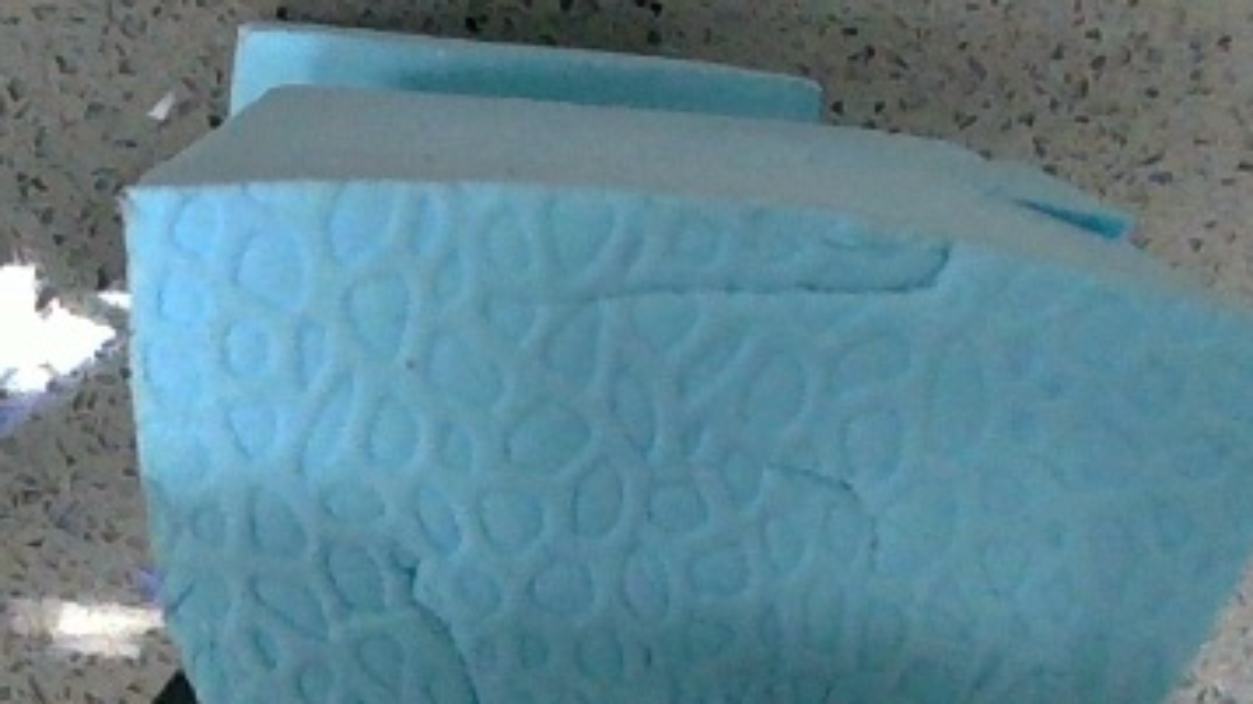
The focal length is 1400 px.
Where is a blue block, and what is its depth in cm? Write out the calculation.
Position in the image: (673, 509)
Edge pixels: (169, 618), (1212, 618)
Apparent size = 1212 − 169 = 1043 px
True size ≈ 5.5 cm
Depth = focal length × true size ÷ apparent size = 1400 × 5.5 ÷ 1043 = 7.4 cm
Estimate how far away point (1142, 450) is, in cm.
7.0
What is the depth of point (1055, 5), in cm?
20.2
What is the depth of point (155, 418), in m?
0.069
